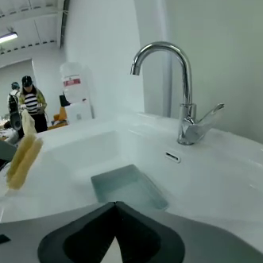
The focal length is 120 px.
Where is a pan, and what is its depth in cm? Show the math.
Location: (129, 186)
Endpoints: (91, 181), (159, 189)
Size in pixels = √((159 - 91)² + (189 - 181)²) = 68 px
True size ≈ 21.0 cm
Distance = focal length × true size / size in pixels = 120 × 21.0 / 68 = 37.1 cm
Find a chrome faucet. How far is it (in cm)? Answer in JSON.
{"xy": [186, 120], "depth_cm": 27.8}
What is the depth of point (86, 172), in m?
0.46
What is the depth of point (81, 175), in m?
0.45
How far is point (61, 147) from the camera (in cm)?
44.9
